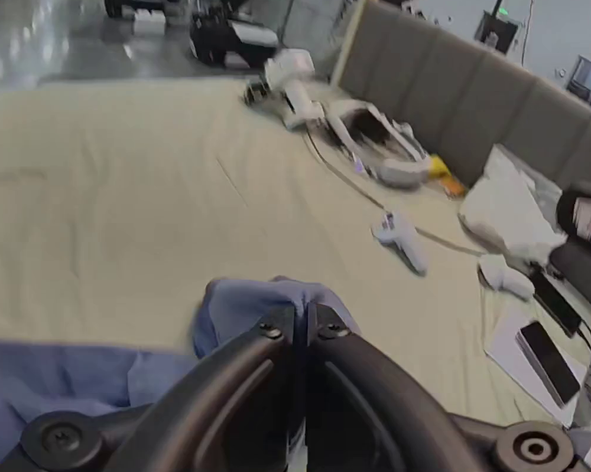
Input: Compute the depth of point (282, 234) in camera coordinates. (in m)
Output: about 0.517 metres
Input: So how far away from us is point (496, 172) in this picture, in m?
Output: about 0.681 metres
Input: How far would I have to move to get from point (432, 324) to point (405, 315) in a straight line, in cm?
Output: about 4.6 centimetres
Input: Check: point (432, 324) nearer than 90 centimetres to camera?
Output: yes
